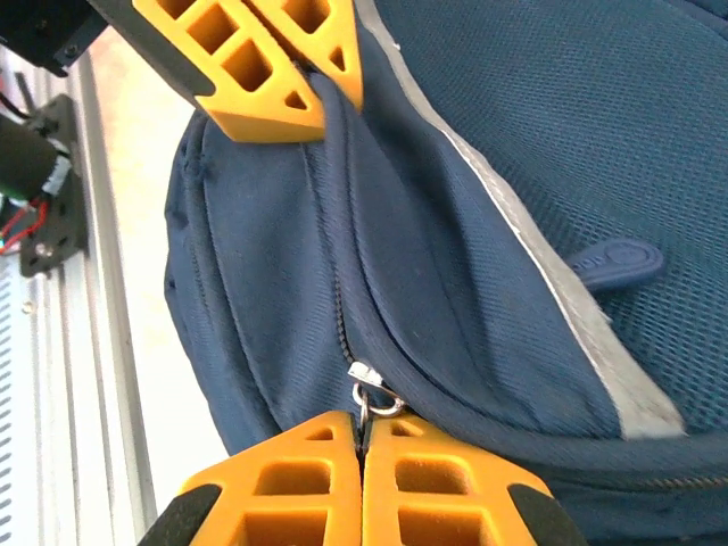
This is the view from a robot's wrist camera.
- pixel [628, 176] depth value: 5 in
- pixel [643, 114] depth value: 5 in
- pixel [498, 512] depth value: 2 in
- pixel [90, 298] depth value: 14 in
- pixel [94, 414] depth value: 12 in
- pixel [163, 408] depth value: 11 in
